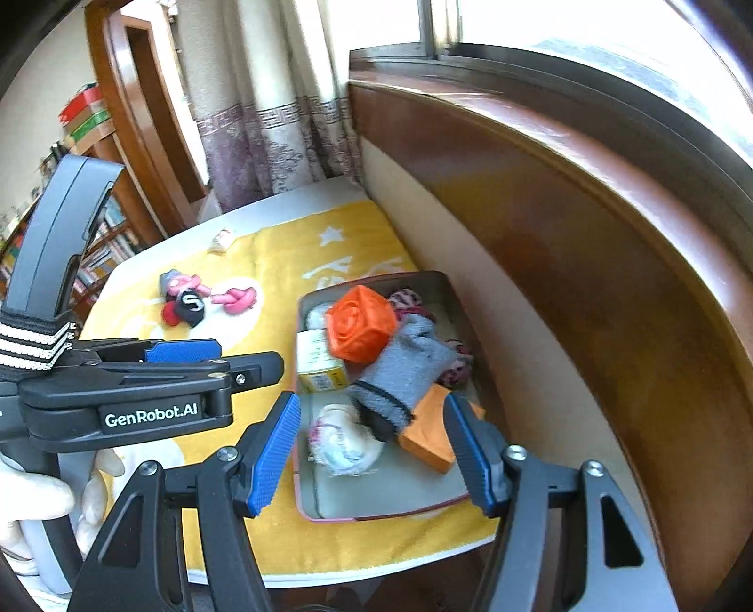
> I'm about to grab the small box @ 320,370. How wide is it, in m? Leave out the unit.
0.039
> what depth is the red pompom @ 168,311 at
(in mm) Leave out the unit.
384
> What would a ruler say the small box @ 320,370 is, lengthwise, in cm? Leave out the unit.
6.6
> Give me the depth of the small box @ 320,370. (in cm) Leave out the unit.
27.4
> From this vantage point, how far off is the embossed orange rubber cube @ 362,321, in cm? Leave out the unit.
26.0
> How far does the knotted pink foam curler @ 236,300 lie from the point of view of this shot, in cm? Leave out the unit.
40.4
